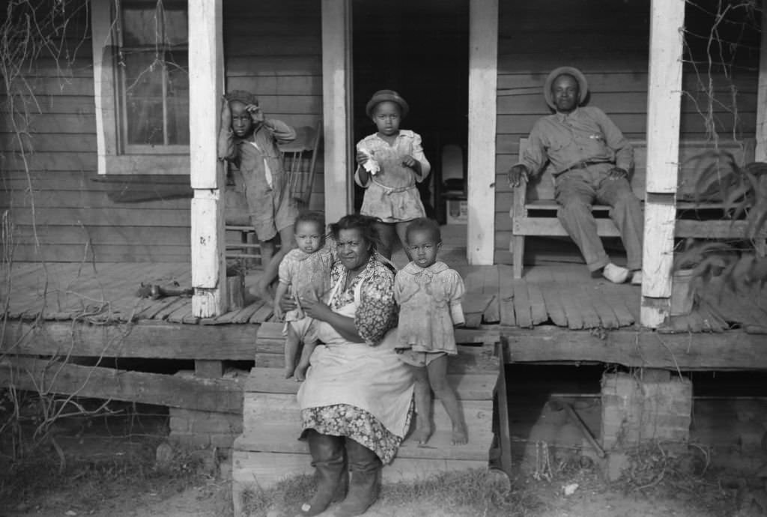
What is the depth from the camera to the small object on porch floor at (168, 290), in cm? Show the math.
Edge pixels: (137, 290), (193, 294)
Physical size across the line of sight ≈ 37.9 cm
Size in the image = sqrt((193 - 137)^2 + (294 - 290)^2) = 56 px
Focal length ≈ 840 px
Distance from the camera = focal length * physical size / size in the image = 840 * 37.9 / 56 = 568.5 cm
